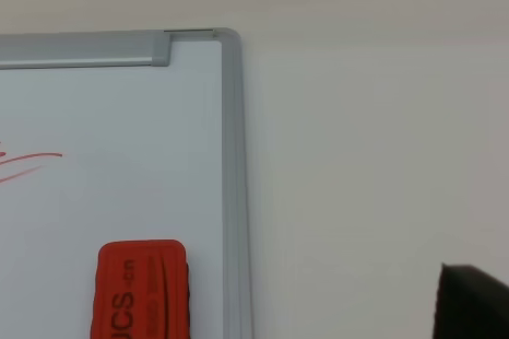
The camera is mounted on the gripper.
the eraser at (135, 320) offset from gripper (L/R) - left: 1.3 cm
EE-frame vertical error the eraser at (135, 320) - down: 16.7 cm
